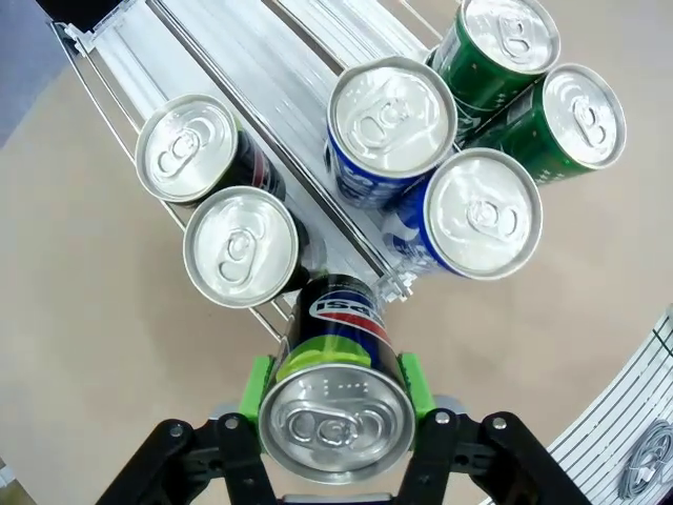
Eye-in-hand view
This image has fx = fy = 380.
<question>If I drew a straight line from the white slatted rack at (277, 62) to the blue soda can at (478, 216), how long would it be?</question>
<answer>The vector from the white slatted rack at (277, 62) to the blue soda can at (478, 216) has a length of 21.9 centimetres.</answer>
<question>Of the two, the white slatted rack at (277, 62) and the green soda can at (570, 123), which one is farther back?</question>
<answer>In terms of distance to the camera, between the white slatted rack at (277, 62) and the green soda can at (570, 123) the larger belongs to the white slatted rack.</answer>
